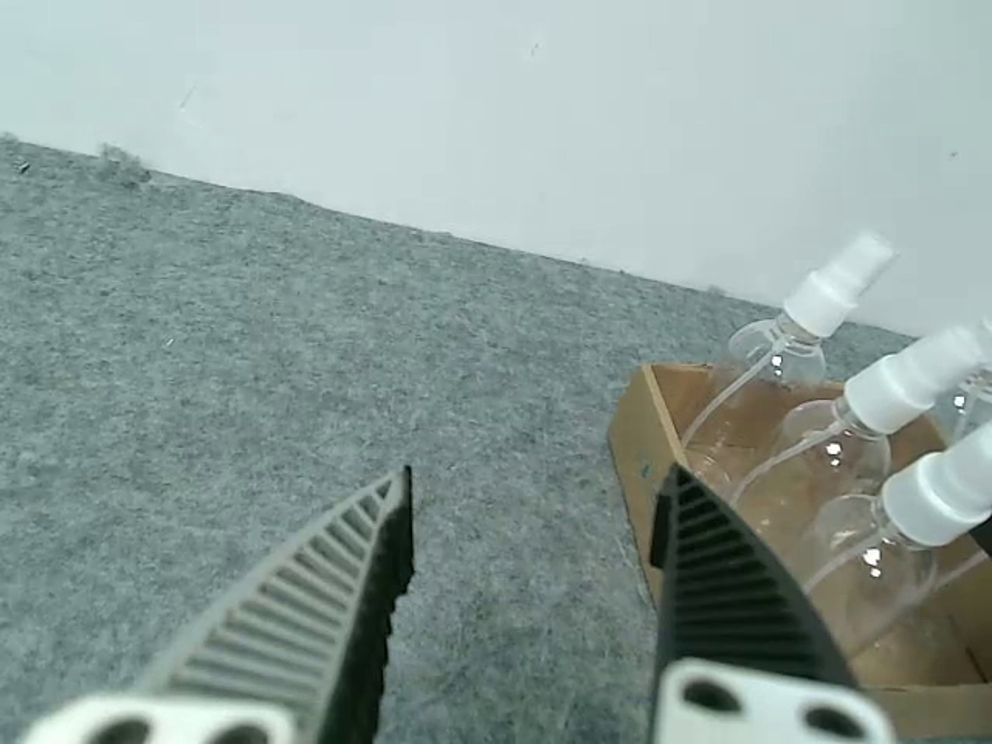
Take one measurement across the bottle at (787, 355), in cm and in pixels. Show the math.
Physical size ≈ 4.1 cm
Edges: (750, 324), (819, 382)
Apparent size = sqrt((819 - 750)^2 + (382 - 324)^2) = 90 px
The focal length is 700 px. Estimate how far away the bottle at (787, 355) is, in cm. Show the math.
Distance = focal length * physical size / apparent size = 700 * 4.1 / 90 = 31.9 cm
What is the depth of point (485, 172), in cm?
47.4
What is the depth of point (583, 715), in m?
0.27
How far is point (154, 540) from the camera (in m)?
0.28
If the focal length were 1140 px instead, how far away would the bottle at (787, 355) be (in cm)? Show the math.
Distance = focal length * physical size / apparent size = 1140 * 4.1 / 90 = 51.9 cm
